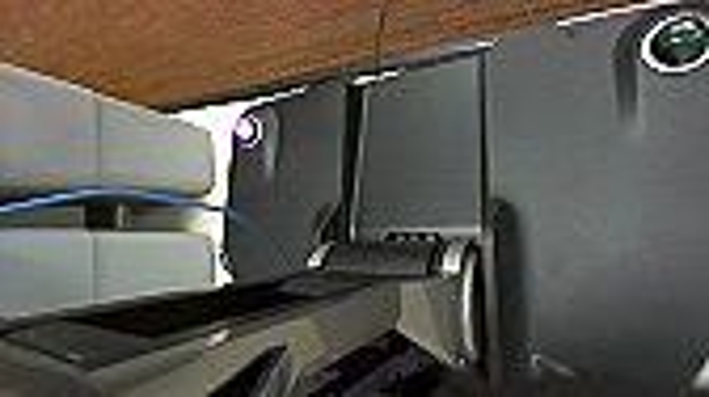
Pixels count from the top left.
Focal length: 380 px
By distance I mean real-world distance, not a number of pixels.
dist the point at (276, 204) to the point at (73, 348)? Roughly is fine.
Answer: roughly 44 centimetres
Estimate the distance between the camera and the point at (348, 183). Roughly is fine.
Answer: roughly 53 centimetres
Relative to the point at (73, 348), how far back does the point at (305, 335) sit? Roughly is fine.
Answer: roughly 6 centimetres
Tell me how far into the scene the point at (217, 44) sits, measured from the camera. Roughly is fine.
Answer: roughly 102 centimetres
how far the point at (348, 183) from the point at (305, 335)
Roughly is fine.
Answer: roughly 34 centimetres
Tell me how far into the scene the point at (381, 234) sits, measured from the camera. Roughly is fine.
Answer: roughly 51 centimetres
